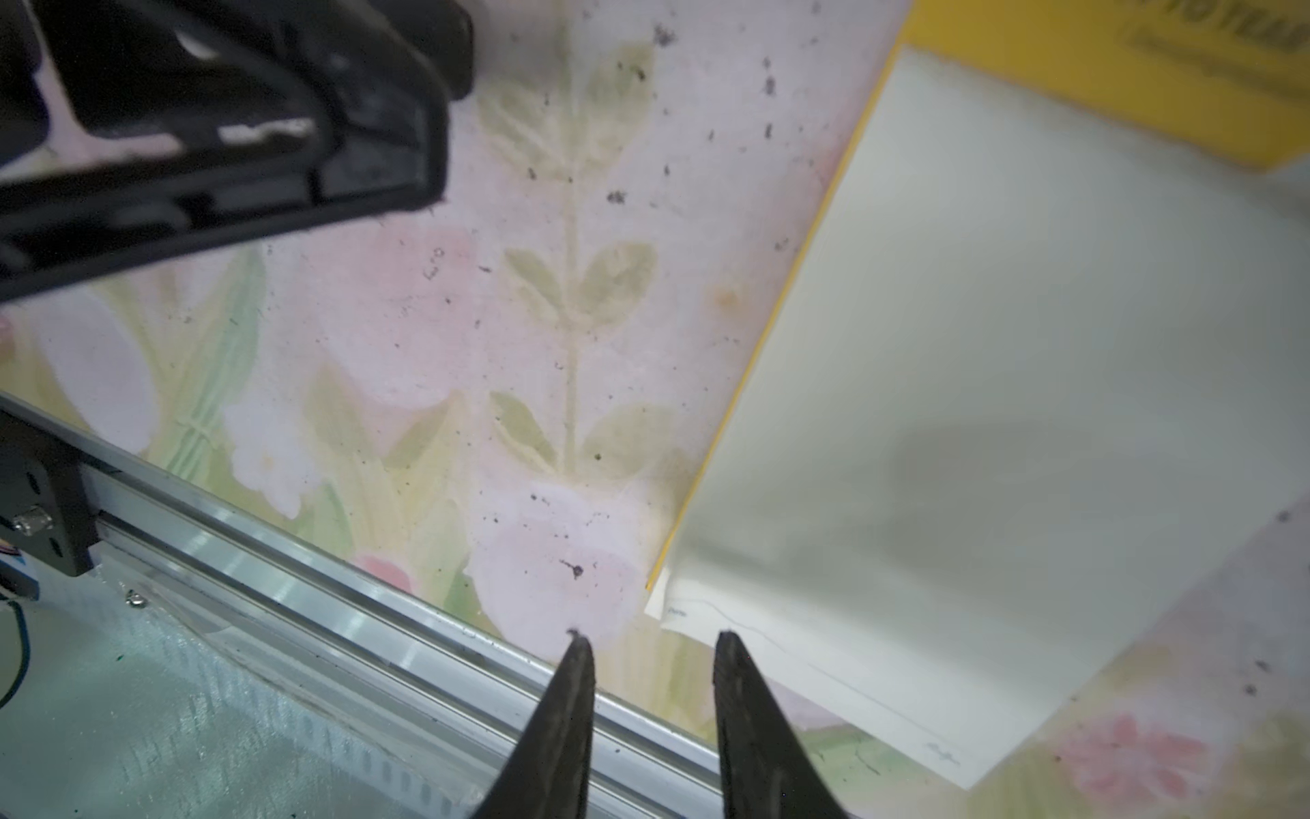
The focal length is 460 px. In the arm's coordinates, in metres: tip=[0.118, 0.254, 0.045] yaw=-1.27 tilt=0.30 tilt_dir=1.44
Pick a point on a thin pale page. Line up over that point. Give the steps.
Thin pale page: pixel (1016, 433)
Where the gripper would land: (681, 570)
Offset right in the image ~ 0.065 m
Offset up in the image ~ 0.046 m
Image right, in the arm's axes = (cos(yaw), sin(yaw)) = (cos(-1.27), sin(-1.27)) = (0.296, -0.955)
Image up, in the arm's axes = (-sin(yaw), cos(yaw)) = (0.955, 0.296)
Move = offset right * image right + offset up * image up = 0.065 * (0.296, -0.955) + 0.046 * (0.955, 0.296) = (0.063, -0.048) m
Target = tip + move = (0.118, 0.254) + (0.063, -0.048) = (0.181, 0.206) m
Distance to move = sqrt(0.063**2 + (-0.048)**2) = 0.079 m
Lined up before moving (within 0.02 m)? 0.079 >= 0.02, so no
